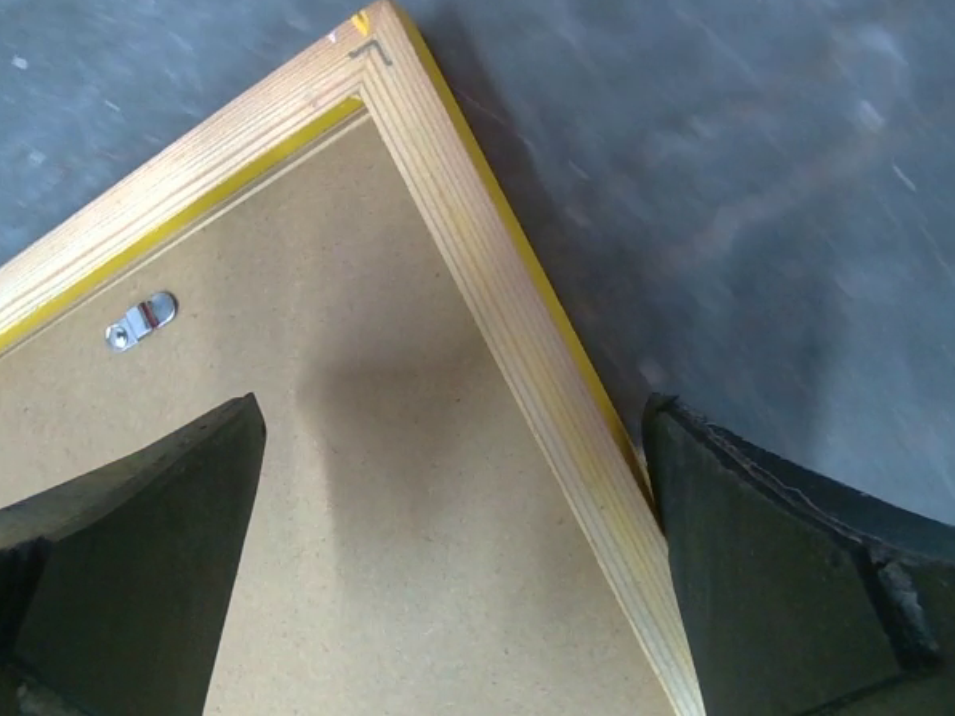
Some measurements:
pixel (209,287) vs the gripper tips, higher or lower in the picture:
higher
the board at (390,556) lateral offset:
1.4cm to the left
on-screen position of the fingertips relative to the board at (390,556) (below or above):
above
